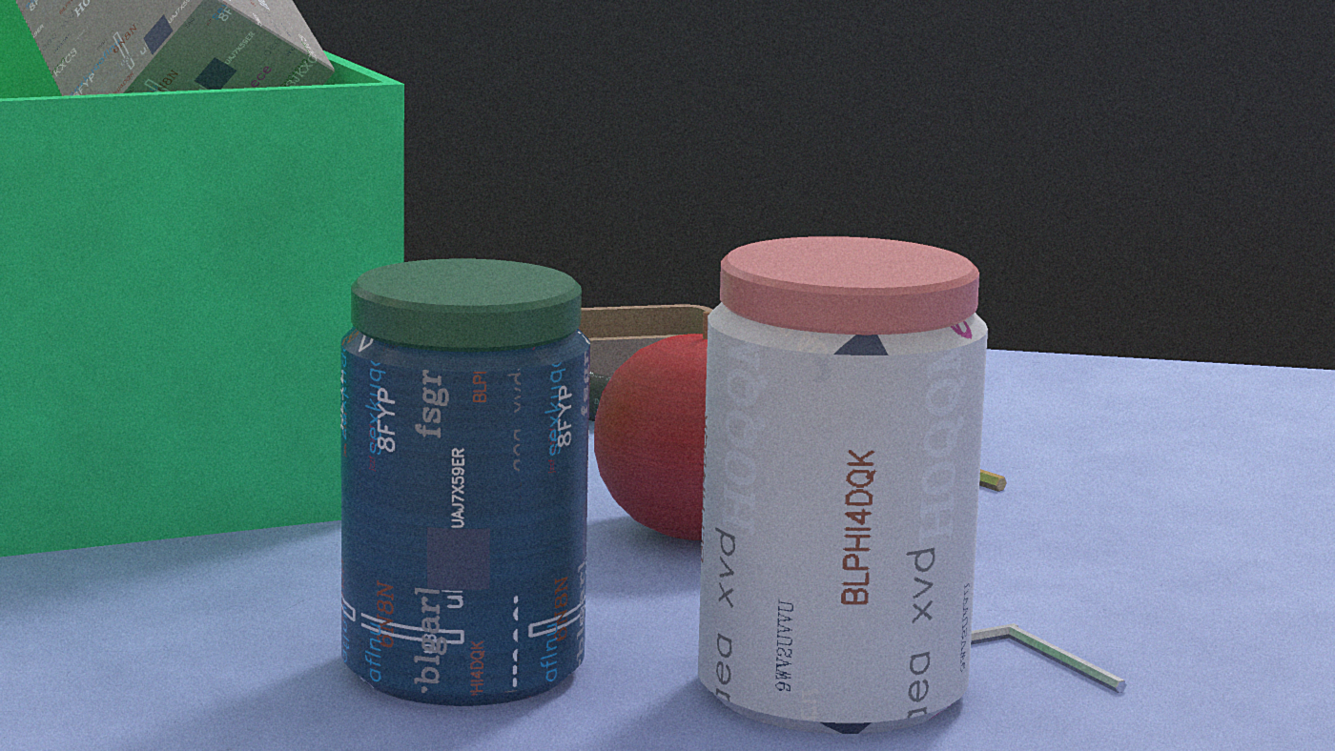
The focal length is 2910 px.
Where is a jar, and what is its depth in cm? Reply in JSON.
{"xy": [841, 482], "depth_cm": 89.8}
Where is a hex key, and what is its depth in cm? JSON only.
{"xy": [1049, 653], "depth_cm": 99.7}
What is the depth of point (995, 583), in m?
1.077
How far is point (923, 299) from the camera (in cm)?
89.3
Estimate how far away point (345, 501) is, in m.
0.944
